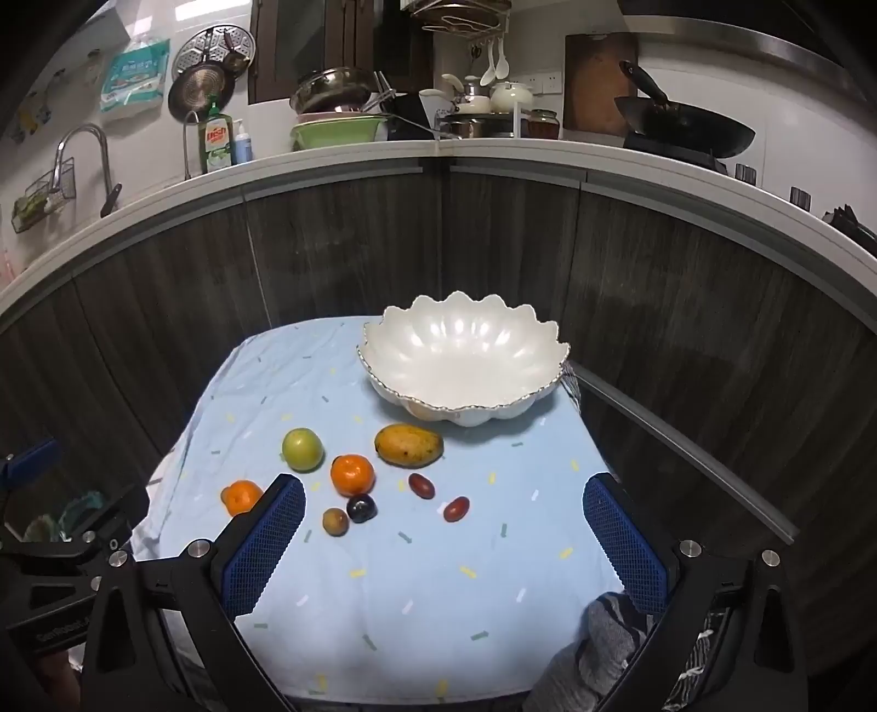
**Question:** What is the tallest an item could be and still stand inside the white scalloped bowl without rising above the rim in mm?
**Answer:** 62 mm

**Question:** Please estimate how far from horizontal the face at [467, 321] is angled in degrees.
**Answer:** 48°

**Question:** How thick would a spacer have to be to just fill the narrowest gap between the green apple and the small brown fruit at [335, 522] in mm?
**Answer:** 70 mm

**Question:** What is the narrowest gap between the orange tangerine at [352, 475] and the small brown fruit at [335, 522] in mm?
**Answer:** 28 mm

